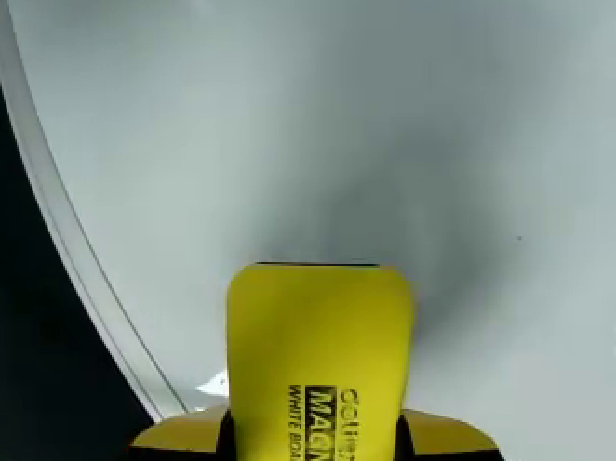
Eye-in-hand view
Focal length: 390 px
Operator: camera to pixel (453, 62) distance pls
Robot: The depth is 15.3 centimeters.
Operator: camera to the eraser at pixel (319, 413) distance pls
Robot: The depth is 8.7 centimeters.
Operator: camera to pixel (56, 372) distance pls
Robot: The depth is 15.3 centimeters.
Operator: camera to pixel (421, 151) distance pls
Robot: The depth is 15.2 centimeters.
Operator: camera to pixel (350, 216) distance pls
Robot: The depth is 15.2 centimeters.
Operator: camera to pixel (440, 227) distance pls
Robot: The depth is 15.1 centimeters.
